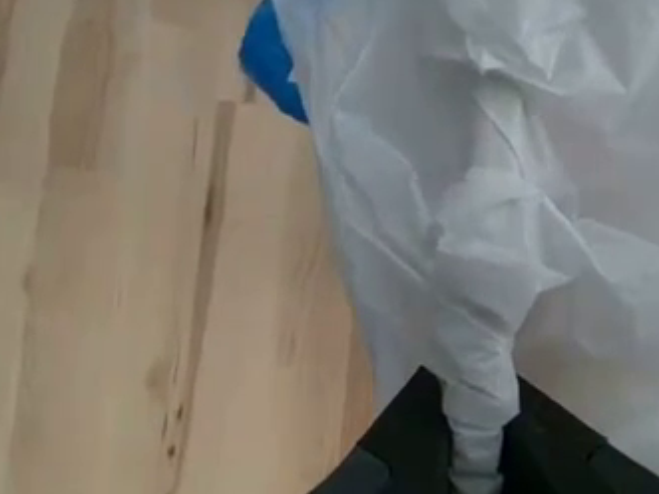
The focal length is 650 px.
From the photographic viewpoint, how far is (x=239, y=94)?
369 mm

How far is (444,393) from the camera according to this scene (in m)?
0.09

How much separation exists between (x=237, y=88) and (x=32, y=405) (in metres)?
0.20

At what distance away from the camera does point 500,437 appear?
7.7cm

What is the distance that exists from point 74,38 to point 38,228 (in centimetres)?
10.6

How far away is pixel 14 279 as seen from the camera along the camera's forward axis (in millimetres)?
365

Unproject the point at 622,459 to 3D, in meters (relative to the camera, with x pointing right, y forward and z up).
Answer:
(0.032, 0.067, -0.023)

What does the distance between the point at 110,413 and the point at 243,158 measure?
0.509 ft

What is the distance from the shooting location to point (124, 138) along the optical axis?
370mm

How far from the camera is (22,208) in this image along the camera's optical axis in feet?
1.21

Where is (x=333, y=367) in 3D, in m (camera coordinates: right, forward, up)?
(0.003, 0.352, -0.066)

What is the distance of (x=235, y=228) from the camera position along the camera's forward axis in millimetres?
362

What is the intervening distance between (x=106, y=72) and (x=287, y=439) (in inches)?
8.80

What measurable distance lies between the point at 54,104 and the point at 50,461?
19.2cm

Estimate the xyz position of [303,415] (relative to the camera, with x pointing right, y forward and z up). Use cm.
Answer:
(-1.3, 35.0, -9.2)

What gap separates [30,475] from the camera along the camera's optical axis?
35.4 centimetres

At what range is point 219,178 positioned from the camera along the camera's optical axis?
365 mm

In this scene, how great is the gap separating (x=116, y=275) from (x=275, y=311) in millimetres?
88
